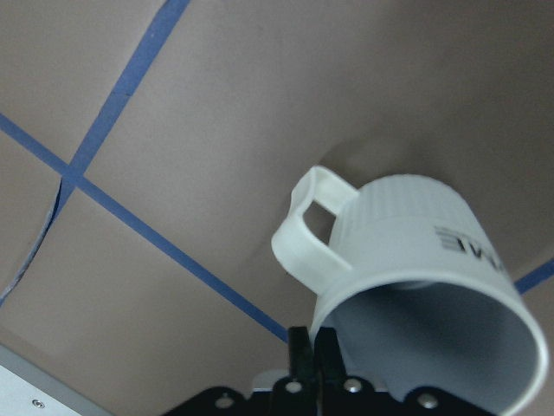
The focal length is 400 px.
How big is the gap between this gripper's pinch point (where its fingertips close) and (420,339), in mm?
69

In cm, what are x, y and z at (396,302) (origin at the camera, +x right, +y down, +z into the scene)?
(6.5, 5.2, 22.3)

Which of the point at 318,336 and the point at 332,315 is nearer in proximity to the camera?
the point at 318,336

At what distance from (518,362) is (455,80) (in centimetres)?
12.5

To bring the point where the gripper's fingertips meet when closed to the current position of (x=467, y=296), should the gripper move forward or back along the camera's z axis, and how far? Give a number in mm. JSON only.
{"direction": "forward", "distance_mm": 36}

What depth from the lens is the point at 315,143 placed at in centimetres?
21.4

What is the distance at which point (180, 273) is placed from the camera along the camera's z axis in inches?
10.58

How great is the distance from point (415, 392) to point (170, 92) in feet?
0.588

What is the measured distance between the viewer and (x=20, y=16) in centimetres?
20.6

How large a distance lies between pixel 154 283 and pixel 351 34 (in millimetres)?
200

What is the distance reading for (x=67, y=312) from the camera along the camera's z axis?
303 millimetres

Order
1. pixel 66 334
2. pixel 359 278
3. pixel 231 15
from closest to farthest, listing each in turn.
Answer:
pixel 359 278 → pixel 231 15 → pixel 66 334

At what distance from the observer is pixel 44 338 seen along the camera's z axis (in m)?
0.322

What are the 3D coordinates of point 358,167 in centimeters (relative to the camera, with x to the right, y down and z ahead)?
(4.3, -2.3, 21.7)

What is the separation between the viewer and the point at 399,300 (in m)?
0.225

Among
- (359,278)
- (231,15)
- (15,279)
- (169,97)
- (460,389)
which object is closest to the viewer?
(359,278)

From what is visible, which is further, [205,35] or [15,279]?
[15,279]

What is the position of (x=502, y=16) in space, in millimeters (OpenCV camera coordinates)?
(98, -84, 175)

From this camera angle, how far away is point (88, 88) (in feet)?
0.718

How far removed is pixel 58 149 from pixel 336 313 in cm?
18.7

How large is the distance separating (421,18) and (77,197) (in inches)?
8.62

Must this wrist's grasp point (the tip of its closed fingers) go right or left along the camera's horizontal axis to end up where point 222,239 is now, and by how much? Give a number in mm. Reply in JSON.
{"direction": "left", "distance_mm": 48}

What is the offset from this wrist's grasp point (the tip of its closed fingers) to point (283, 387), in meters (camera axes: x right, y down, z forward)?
(-0.011, -0.008, -0.048)

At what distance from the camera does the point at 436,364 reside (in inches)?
7.20

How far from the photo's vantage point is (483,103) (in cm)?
19.2

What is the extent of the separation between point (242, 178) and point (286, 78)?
6.1 centimetres

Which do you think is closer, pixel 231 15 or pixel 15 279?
pixel 231 15
